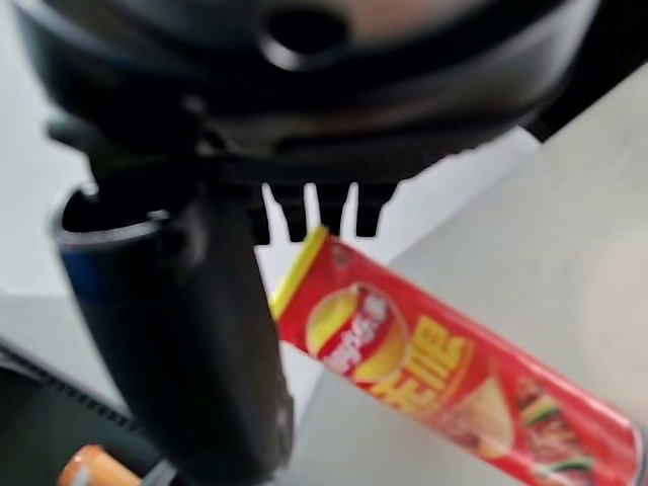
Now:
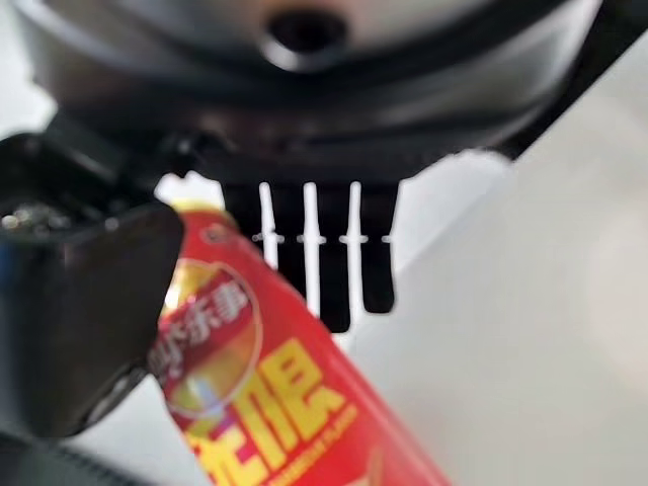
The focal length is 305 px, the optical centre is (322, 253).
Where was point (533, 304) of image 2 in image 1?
[528, 304]
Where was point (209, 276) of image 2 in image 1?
moved
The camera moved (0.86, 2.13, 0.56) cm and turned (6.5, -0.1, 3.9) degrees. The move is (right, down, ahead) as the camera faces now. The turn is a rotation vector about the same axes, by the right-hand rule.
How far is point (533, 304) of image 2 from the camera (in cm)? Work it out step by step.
In image 1: (528, 304)
Lens distortion: small
Corrected for the turn = (528, 304) rotated by (-6.5, 0.1, -3.9) degrees = (538, 326)
Parallax in y = 326 − 304 = 22 px
Pixels from centre = 326 − 253 = 73 px
Depth = (focal length × move down − pixels from centre × move ahead) ÷ parallax = (305 × 2.13 − 73 × 0.56) ÷ 22 = (649.65 − 40.88) ÷ 22 = 608.77 ÷ 22 = 27.7 cm
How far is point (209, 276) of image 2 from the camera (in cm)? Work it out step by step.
In image 1: it moved, so can't triangulate
Depth by eye ≈ 8.9 cm
